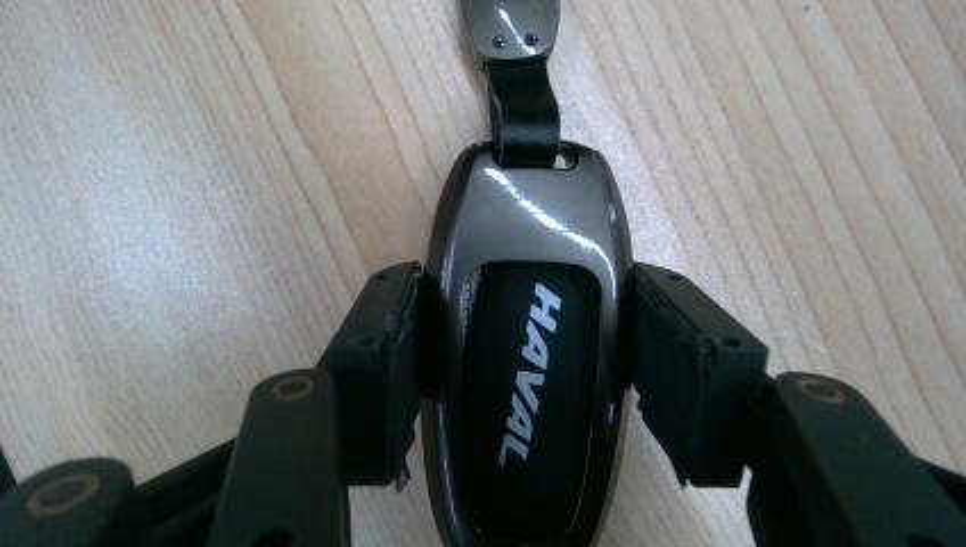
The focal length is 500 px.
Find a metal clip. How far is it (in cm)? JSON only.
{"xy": [513, 26], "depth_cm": 10.2}
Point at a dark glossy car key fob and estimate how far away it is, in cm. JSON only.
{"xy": [525, 377], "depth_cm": 8.4}
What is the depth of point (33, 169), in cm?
10.9
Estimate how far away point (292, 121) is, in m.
0.110
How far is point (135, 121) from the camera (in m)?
0.110
